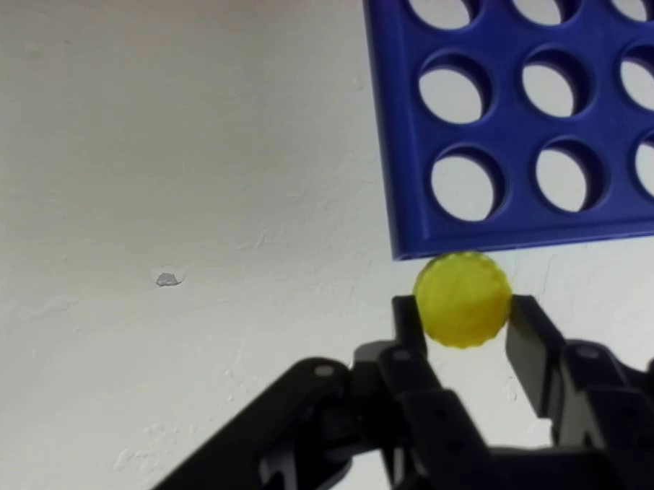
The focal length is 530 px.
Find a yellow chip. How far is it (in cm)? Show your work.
Pixel: (462, 291)
Edges: (451, 253), (478, 345)
Size in the image = sqrt((478 - 451)^2 + (345 - 253)^2) = 96 px
Physical size ≈ 3.0 cm
Depth = focal length * physical size / size in the image = 530 * 3.0 / 96 = 16.6 cm
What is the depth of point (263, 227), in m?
0.359
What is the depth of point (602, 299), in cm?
42.3
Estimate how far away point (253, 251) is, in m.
0.355
